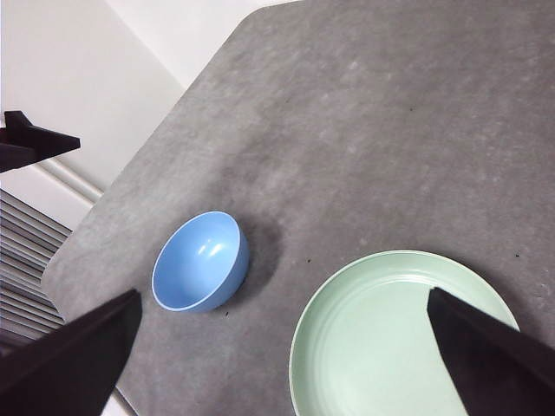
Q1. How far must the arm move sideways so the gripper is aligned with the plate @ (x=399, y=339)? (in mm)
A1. right by 104 mm

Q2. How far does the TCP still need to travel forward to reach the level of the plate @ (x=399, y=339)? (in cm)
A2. 18.5 cm

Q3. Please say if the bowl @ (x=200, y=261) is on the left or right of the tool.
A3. left

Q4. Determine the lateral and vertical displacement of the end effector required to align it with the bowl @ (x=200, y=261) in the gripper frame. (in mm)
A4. left by 114 mm; down by 190 mm

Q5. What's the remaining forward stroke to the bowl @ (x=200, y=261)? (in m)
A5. 0.366 m

